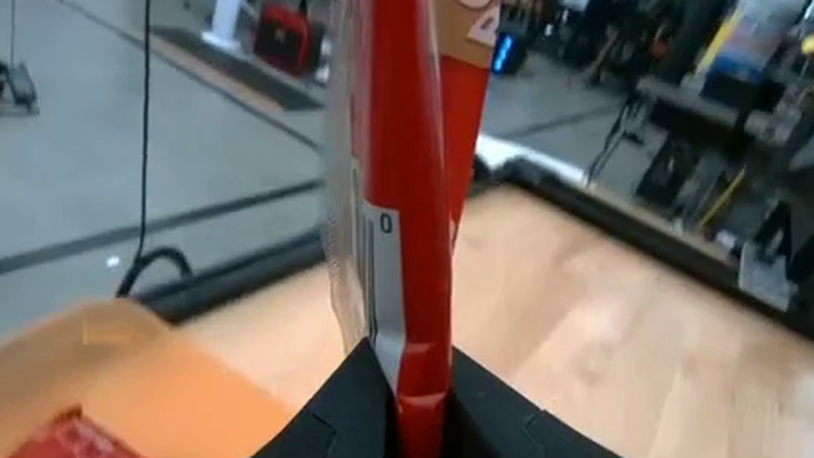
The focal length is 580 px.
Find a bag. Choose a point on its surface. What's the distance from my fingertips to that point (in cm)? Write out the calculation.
Where the fingertips would meet: at (400, 369), depth ≈ 11.0 cm
Bag: at (288, 38), depth ≈ 395.6 cm
Forward = object depth - fingertip depth = 395.6 - 11.0 = 384.6 cm
Right of the fingertips ≈ -40.5 cm
Down from the fingertips ≈ -158.2 cm
Distance = sqrt(forward^2 + right^2 + down^2) = sqrt(384.6^2 + (-40.5)^2 + (-158.2)^2) = 417.8 cm
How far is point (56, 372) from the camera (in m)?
0.234
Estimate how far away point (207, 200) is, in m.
2.282
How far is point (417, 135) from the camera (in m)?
0.071
